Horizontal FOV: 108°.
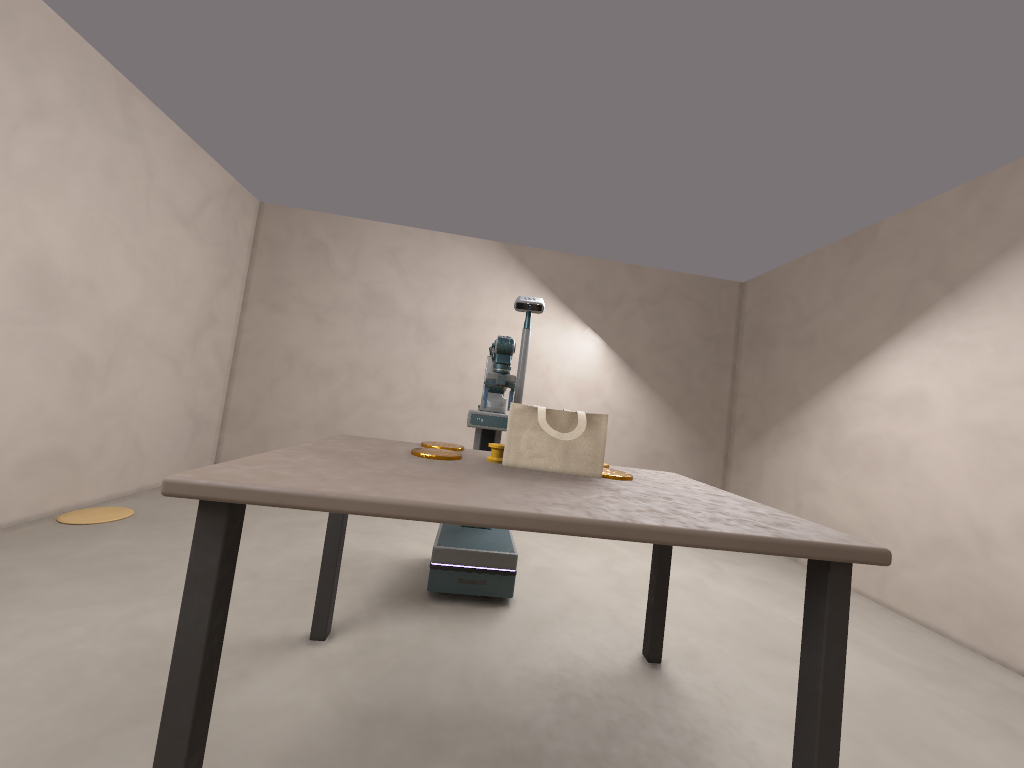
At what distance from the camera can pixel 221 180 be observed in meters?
3.172

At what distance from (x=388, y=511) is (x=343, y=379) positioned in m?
3.337

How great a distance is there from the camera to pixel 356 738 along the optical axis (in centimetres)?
104.8

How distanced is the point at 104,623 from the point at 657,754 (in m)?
1.979

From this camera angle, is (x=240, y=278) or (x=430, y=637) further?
(x=240, y=278)

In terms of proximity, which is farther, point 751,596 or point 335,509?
point 751,596

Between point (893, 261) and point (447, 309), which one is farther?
point (447, 309)

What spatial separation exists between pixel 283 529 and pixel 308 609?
102.0 centimetres

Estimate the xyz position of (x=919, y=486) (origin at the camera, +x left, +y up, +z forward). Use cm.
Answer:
(-254.0, -63.9, 230.7)

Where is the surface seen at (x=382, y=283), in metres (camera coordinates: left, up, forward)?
(1.324, 1.028, 3.786)

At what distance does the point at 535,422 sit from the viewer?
1.281 meters

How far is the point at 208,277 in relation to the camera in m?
3.171

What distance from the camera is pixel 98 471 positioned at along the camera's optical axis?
8.024 feet

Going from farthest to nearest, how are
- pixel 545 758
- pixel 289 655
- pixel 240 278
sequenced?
pixel 240 278 → pixel 289 655 → pixel 545 758

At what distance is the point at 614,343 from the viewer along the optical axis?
3.993 metres

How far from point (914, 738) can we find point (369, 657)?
197.0cm

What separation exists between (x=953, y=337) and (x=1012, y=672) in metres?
1.763

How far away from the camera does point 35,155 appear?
6.244 ft

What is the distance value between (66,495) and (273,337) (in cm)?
183.7

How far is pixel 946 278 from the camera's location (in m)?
2.310

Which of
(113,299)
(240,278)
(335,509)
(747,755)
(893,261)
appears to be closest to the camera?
(335,509)

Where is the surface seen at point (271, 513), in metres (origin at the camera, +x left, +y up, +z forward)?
(1.742, -0.938, 2.682)

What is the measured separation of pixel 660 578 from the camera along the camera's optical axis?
1561mm
